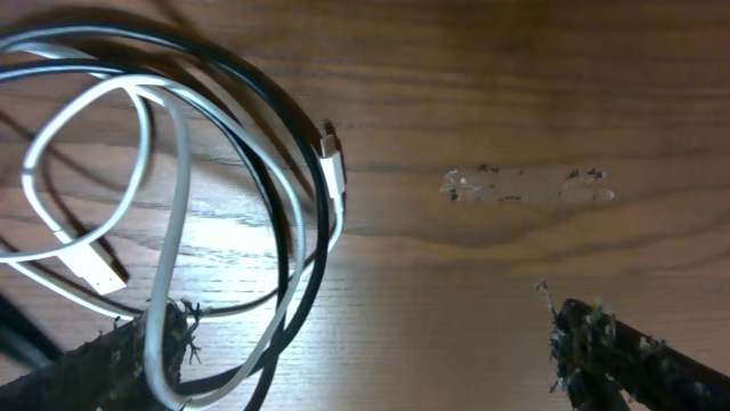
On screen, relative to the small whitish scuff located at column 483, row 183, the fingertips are lower.
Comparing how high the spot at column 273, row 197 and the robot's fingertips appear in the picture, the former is higher.
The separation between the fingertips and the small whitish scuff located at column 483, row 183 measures 0.094 metres.
